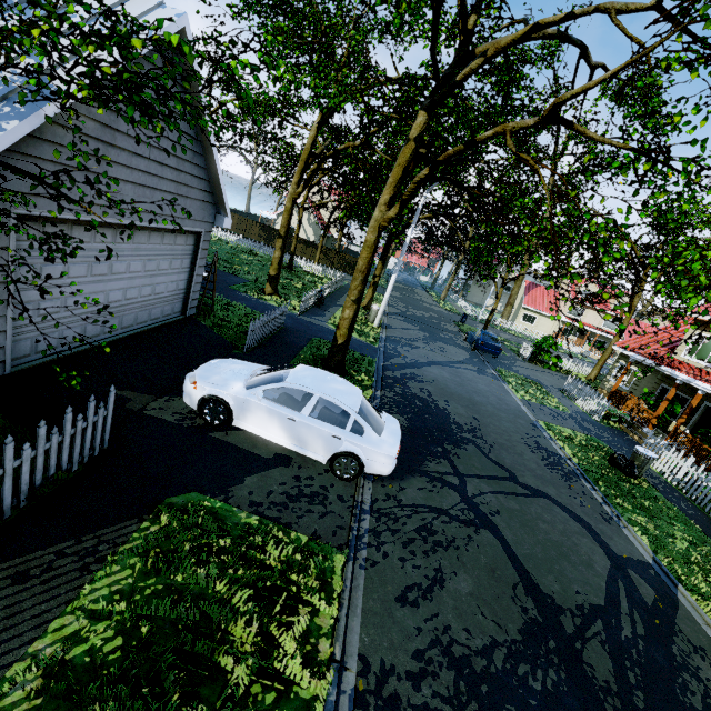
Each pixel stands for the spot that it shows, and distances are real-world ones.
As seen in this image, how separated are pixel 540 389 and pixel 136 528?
66.3 ft

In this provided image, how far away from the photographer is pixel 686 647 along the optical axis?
5996mm

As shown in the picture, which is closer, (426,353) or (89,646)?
(89,646)

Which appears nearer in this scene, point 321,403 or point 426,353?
point 321,403

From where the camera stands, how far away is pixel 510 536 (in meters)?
7.15

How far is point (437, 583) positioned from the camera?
18.0 feet

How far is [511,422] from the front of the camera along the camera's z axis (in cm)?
1348

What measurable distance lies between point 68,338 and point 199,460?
3.48 m

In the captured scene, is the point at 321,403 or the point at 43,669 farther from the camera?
the point at 321,403

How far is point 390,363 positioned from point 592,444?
854 centimetres

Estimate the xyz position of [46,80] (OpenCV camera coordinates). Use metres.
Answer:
(-4.08, -3.63, 4.69)

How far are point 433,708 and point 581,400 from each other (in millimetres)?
18992

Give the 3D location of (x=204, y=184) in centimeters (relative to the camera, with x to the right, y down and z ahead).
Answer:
(-380, -431, 898)

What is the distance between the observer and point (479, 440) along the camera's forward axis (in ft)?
35.9

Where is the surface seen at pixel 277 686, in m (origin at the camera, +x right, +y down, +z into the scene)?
(-0.79, 3.32, 3.58)

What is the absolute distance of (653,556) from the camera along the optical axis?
8.20 m

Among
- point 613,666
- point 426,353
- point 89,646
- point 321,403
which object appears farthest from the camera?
point 426,353

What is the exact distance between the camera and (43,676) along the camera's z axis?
3076 millimetres

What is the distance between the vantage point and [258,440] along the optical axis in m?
7.11

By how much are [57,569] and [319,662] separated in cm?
304

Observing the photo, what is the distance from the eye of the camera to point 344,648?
4.21 metres

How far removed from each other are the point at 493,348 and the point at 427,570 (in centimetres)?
1976

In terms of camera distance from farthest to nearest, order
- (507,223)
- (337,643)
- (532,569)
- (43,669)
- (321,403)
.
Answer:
(507,223) → (321,403) → (532,569) → (337,643) → (43,669)
